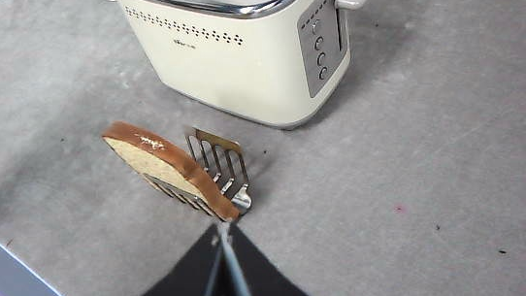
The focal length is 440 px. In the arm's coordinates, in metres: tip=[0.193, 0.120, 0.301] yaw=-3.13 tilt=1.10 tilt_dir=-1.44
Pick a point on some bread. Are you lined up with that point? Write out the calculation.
Bread: at (162, 160)
Spot straight below the gripper: below the image
Gap right in the image ~ -0.087 m
Gap up in the image ~ 0.172 m
Image right, in the arm's axes = (cos(yaw), sin(yaw)) = (cos(-3.13), sin(-3.13)) = (-1.000, -0.012)
Image up, in the arm's axes = (-sin(yaw), cos(yaw)) = (0.012, -1.000)
Move = gap right * image right + gap up * image up = -0.087 * (-1.000, -0.012) + 0.172 * (0.012, -1.000) = (0.089, -0.171) m
Target = tip + move = (0.193, 0.120) + (0.089, -0.171) = (0.282, -0.051) m
Length of the move = sqrt(0.089**2 + (-0.171)**2) = 0.193 m
Lined up (within 0.02 m)? 0.193 >= 0.02, so no
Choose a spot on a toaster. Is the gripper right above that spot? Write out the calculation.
Toaster: at (235, 55)
Spot straight below the gripper: below the image
Gap right in the image ~ -0.024 m
Gap up in the image ~ 0.296 m
Image right, in the arm's axes = (cos(yaw), sin(yaw)) = (cos(-3.13), sin(-3.13)) = (-1.000, -0.012)
Image up, in the arm's axes = (-sin(yaw), cos(yaw)) = (0.012, -1.000)
Move = gap right * image right + gap up * image up = -0.024 * (-1.000, -0.012) + 0.296 * (0.012, -1.000) = (0.028, -0.296) m
Target = tip + move = (0.193, 0.120) + (0.028, -0.296) = (0.221, -0.176) m
Length of the move = sqrt(0.028**2 + (-0.296)**2) = 0.297 m
Lined up (within 0.02 m)? 0.297 >= 0.02, so no
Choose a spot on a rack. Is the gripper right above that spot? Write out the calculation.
Rack: at (219, 166)
Spot straight below the gripper: below the image
Gap right in the image ~ -0.067 m
Gap up in the image ~ 0.258 m
Image right, in the arm's axes = (cos(yaw), sin(yaw)) = (cos(-3.13), sin(-3.13)) = (-1.000, -0.012)
Image up, in the arm's axes = (-sin(yaw), cos(yaw)) = (0.012, -1.000)
Move = gap right * image right + gap up * image up = -0.067 * (-1.000, -0.012) + 0.258 * (0.012, -1.000) = (0.070, -0.257) m
Target = tip + move = (0.193, 0.120) + (0.070, -0.257) = (0.263, -0.137) m
Length of the move = sqrt(0.070**2 + (-0.257)**2) = 0.266 m
Lined up (within 0.02 m)? 0.266 >= 0.02, so no
